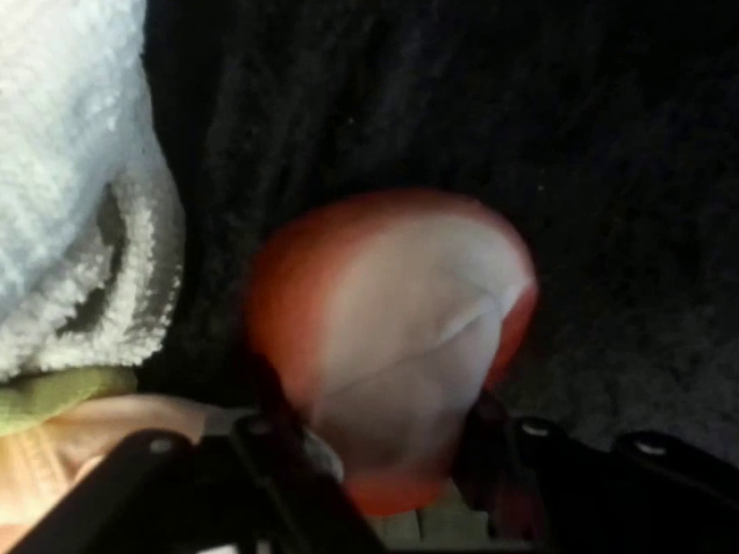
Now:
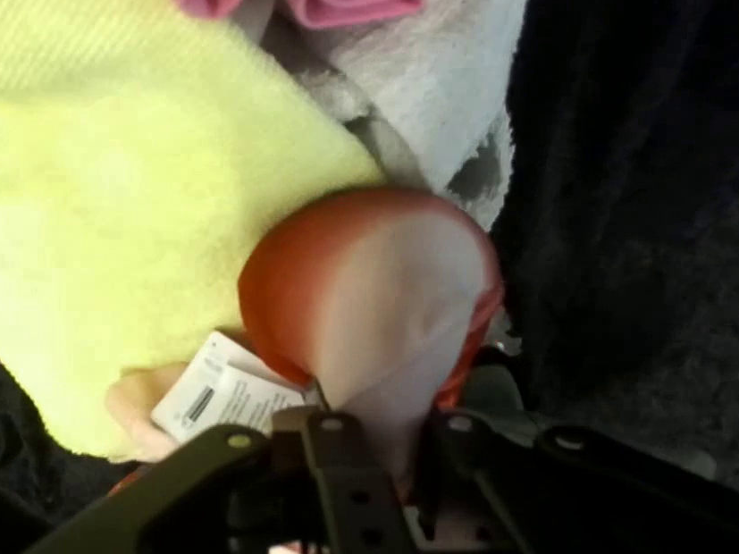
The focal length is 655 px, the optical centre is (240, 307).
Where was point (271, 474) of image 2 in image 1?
on the gripper
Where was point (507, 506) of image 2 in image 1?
on the gripper
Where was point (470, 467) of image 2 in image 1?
on the gripper
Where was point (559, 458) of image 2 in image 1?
on the gripper
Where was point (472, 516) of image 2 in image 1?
on the gripper
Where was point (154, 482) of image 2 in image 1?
on the gripper
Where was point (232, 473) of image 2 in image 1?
on the gripper
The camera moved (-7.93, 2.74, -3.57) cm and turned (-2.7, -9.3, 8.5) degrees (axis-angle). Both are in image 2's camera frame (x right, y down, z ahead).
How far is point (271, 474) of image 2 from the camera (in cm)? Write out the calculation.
Same point in image 1: it moves with the camera, so can't triangulate
Depth ~ 11.9 cm
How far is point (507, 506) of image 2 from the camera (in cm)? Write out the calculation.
Same point in image 1: it moves with the camera, so can't triangulate
Depth ~ 9.5 cm
